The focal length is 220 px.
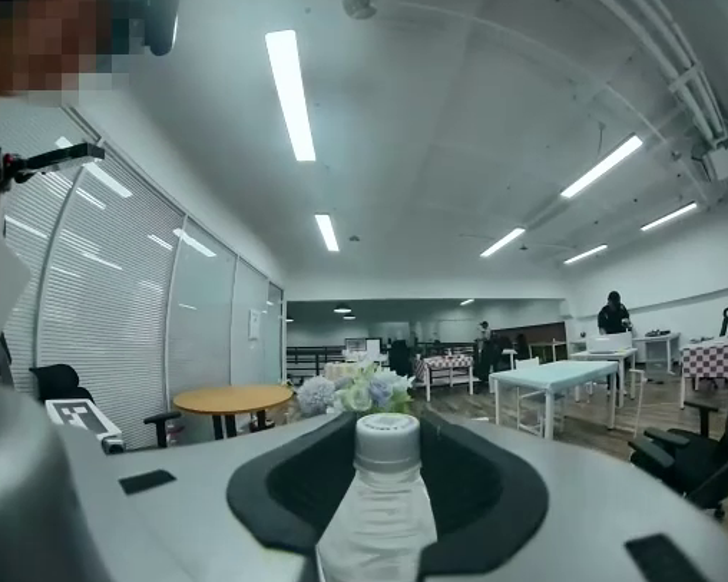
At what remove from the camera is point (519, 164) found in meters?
2.62

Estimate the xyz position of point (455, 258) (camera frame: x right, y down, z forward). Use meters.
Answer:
(2.355, -0.867, 5.330)

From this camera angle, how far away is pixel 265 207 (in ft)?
12.86

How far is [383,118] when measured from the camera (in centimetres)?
229.6

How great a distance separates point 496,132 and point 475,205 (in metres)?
1.72

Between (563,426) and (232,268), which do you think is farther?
(232,268)

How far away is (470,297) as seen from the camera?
5067mm

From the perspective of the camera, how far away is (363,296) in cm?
516.0

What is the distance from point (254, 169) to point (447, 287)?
184.39 inches

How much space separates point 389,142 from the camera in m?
2.66

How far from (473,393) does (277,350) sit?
4.18 metres

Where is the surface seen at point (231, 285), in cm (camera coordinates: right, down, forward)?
(-182.1, -8.6, 278.7)

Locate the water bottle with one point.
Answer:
[376, 545]

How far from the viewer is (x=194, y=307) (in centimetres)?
202.3

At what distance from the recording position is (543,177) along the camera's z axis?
8.881 ft

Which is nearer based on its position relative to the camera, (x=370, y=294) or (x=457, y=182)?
(x=457, y=182)

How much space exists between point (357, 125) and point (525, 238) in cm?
485.9

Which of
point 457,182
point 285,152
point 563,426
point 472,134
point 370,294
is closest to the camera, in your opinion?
point 563,426
